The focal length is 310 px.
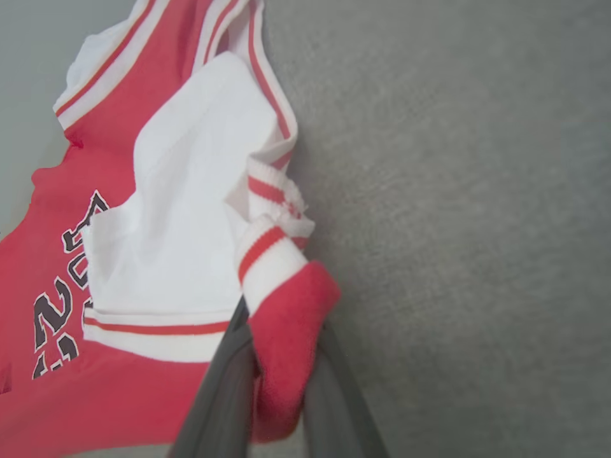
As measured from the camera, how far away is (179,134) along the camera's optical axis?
160 millimetres

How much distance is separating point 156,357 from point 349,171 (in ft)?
0.413

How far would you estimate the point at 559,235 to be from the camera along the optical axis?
81 millimetres

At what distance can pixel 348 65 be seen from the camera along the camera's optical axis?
12.1 centimetres

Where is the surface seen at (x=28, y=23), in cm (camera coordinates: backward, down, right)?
(-43.7, -33.1, -44.3)

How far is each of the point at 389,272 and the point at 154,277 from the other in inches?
4.45

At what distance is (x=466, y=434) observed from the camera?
0.278 feet

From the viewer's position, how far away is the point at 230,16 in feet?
0.551

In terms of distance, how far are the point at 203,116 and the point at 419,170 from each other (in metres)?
0.109

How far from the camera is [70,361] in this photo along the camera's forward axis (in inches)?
7.25

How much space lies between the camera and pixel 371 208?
0.108 meters

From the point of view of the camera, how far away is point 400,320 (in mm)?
98

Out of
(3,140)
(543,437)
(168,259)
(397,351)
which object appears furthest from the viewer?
(3,140)

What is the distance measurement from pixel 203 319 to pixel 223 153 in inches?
2.96

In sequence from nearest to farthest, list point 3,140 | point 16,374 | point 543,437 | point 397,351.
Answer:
point 543,437, point 397,351, point 16,374, point 3,140

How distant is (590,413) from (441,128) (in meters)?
0.081

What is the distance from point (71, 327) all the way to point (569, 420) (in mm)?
249

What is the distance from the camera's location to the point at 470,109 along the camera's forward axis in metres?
0.096

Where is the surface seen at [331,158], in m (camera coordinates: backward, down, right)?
(-0.119, -0.027, 0.010)

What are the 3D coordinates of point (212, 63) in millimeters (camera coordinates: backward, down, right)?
(-160, -88, -50)

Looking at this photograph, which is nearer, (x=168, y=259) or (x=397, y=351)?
(x=397, y=351)

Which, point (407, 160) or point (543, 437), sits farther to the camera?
point (407, 160)
